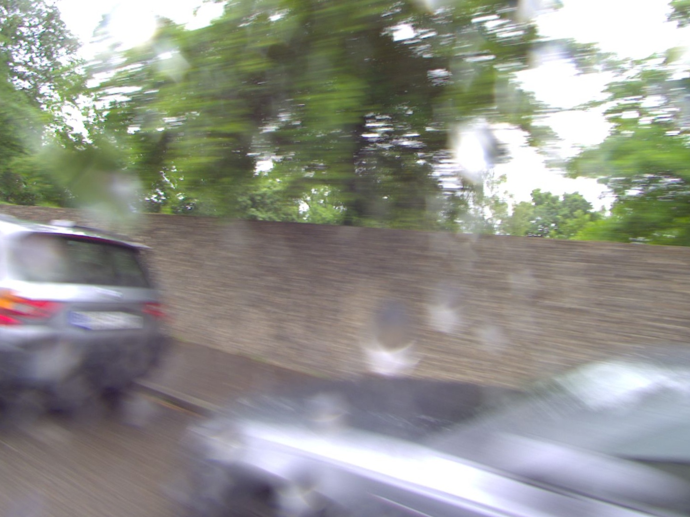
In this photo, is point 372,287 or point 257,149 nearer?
point 257,149

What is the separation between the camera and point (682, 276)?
477 centimetres

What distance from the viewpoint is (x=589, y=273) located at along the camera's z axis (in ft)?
16.9

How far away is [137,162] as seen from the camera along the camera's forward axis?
24.0ft

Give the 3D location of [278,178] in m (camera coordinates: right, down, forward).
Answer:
(-1.49, -1.73, 10.38)

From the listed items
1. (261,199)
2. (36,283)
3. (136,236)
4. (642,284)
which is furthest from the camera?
(261,199)

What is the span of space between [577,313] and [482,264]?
1160 mm

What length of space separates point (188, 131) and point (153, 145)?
400 centimetres

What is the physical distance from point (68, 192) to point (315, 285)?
9.17 meters

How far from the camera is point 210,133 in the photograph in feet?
14.7

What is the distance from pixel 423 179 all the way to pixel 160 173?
4773 millimetres

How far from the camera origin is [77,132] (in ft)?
118

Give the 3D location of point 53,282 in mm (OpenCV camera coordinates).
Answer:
(-2215, 173, 3449)

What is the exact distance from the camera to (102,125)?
7.21 meters

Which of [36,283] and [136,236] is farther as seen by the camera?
[136,236]

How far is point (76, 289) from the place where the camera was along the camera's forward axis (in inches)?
141

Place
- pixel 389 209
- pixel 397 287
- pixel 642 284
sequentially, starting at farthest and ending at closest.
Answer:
pixel 389 209, pixel 397 287, pixel 642 284

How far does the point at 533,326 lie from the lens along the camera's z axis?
209 inches

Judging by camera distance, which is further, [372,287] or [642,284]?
[372,287]

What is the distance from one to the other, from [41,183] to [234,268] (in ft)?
24.4

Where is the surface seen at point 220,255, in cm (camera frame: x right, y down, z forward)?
(-211, -5, 782)

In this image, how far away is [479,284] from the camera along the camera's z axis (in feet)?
18.7

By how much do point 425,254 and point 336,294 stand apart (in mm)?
1407
